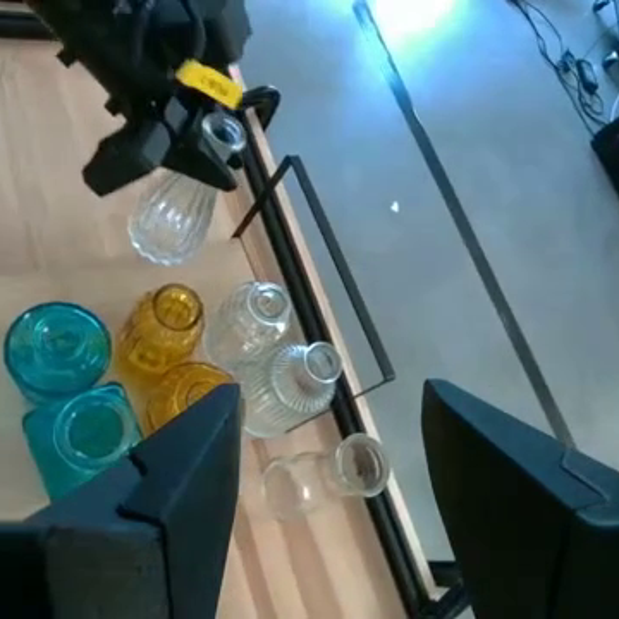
* **depth of the amber-yellow vase near (x=160, y=332):** 39.3 cm
* **the yellow vase near (x=191, y=379) camera distance:** 39.2 cm
* **sideways offset of the amber-yellow vase near (x=160, y=332) from fingertips:** left 9.7 cm
* **the yellow vase near (x=191, y=379) left/right of gripper:** left
